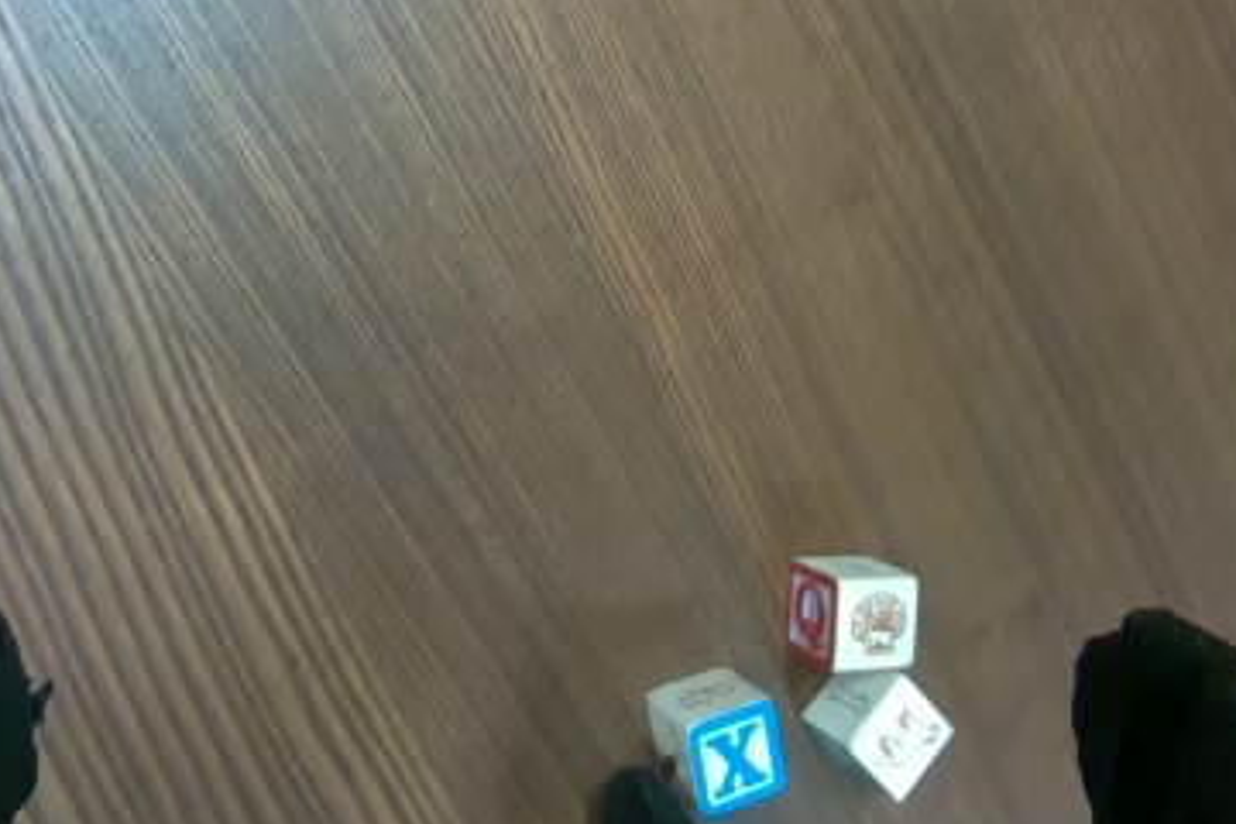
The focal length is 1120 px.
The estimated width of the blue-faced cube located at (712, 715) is 3.4 centimetres.
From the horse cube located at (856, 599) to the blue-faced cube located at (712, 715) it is 5.9 centimetres.
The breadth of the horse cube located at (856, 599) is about 3.9 centimetres.
